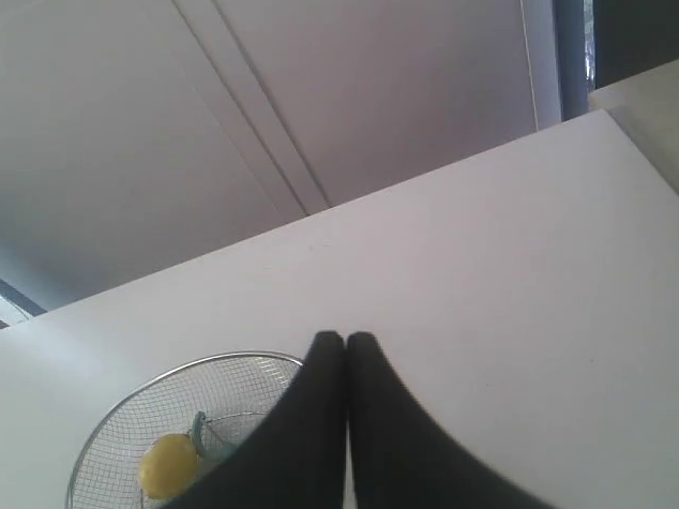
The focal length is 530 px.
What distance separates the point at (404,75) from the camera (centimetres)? 104.7 cm
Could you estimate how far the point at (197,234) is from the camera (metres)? 1.341 m
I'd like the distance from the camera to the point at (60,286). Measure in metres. 1.462 m
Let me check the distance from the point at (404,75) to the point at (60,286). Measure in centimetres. 108.1 cm
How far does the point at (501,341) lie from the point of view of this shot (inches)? 22.6 in
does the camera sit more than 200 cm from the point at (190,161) no
